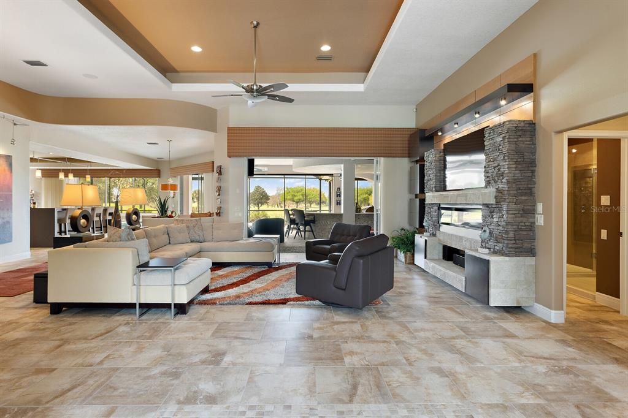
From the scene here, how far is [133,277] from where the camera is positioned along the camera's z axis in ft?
12.9

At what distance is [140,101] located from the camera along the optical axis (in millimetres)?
7637

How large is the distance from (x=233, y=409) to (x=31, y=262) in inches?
277

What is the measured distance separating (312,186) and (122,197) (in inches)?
387

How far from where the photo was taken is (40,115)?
7.38 metres

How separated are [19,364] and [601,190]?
6.13 m

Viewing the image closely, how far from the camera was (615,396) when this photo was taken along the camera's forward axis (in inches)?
90.9

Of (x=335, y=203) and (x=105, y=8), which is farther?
(x=335, y=203)

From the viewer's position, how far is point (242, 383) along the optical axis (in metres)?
2.47

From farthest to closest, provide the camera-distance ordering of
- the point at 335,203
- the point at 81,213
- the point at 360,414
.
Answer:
the point at 335,203, the point at 81,213, the point at 360,414

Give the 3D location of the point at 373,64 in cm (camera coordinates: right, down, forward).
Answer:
(103, -252, 634)

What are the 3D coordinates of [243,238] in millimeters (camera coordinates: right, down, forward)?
(-1428, 600, 7344)

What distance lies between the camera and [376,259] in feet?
13.7

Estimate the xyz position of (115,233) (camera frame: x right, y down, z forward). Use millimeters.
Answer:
(-2295, 287, 4215)

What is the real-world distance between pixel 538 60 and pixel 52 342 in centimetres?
548

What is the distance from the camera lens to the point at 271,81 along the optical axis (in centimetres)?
710

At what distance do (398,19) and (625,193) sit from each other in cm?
325

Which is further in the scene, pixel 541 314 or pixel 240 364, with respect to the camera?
pixel 541 314

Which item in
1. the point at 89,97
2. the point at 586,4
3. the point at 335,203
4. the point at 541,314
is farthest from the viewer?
the point at 335,203

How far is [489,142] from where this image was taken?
442 centimetres

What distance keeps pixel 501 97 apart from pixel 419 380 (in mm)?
3399

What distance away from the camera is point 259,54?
20.3ft

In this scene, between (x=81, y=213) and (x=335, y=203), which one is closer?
(x=81, y=213)
